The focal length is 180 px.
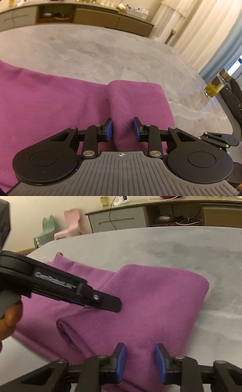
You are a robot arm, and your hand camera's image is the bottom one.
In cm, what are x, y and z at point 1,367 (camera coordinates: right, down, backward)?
(-18.5, 10.7, -22.5)

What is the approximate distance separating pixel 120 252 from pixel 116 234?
18.4 centimetres

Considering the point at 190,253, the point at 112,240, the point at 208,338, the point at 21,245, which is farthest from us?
the point at 21,245

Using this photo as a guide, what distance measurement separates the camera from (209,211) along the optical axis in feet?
4.109

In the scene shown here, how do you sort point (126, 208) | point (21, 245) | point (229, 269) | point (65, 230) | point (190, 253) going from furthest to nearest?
point (21, 245)
point (65, 230)
point (126, 208)
point (190, 253)
point (229, 269)

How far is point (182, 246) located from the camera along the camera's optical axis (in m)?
0.423

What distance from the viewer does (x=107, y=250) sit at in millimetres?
503

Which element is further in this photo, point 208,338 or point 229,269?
point 229,269

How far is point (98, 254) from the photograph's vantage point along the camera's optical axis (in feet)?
1.616

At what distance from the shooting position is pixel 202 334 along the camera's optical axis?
195mm

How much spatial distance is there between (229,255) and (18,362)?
1.415 feet

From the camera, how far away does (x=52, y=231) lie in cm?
252.1

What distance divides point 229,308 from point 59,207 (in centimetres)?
270.3

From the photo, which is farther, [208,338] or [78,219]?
[78,219]

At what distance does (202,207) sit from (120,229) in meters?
0.811

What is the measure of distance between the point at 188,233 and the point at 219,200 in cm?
108.7

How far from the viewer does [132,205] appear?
1.569 meters

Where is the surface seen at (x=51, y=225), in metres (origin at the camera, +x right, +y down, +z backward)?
(-1.070, -1.052, -2.582)

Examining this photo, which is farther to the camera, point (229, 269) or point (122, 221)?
point (122, 221)

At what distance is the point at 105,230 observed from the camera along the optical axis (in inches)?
73.02

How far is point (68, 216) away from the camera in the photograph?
2.376 meters

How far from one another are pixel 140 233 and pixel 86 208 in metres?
1.948

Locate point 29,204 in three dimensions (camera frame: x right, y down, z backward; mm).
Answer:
(-1545, -1501, -2583)
